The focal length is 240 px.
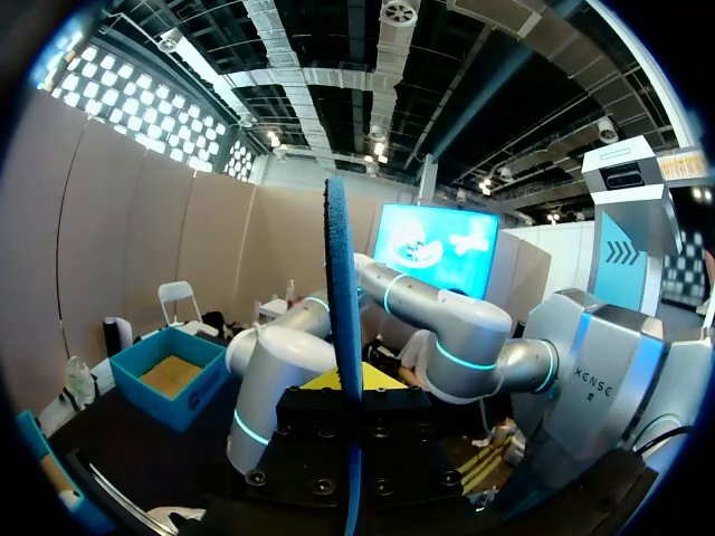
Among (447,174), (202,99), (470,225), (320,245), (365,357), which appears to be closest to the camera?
(470,225)

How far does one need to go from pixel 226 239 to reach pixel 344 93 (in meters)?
4.143

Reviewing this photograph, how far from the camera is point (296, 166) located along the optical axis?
7.002 meters

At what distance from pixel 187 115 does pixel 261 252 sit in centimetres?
455.6

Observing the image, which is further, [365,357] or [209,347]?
[365,357]

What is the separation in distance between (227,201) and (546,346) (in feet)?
9.404

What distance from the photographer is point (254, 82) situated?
10.412 feet

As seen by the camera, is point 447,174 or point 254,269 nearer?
point 254,269

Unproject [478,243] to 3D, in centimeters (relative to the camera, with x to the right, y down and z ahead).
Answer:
(88.9, -21.3, 153.9)

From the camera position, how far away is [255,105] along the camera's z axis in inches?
176.43

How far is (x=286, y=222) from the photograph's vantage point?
251.2 centimetres

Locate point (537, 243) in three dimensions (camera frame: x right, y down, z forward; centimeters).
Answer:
(266.6, -43.0, 269.0)

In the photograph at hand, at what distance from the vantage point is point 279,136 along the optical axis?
6.054 m

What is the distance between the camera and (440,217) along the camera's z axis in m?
1.736

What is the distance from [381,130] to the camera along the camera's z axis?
15.772 feet

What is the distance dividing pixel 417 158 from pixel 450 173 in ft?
3.610

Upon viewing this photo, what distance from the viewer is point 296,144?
21.452ft

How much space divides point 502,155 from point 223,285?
6.381 m

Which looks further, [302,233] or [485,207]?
[485,207]

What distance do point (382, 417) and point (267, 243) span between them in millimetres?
2712

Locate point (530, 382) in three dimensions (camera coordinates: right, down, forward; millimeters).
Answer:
(353, 221, 344)

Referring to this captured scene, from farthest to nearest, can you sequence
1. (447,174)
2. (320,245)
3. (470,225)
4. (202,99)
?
(447,174)
(202,99)
(320,245)
(470,225)

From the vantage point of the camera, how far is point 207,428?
487 millimetres
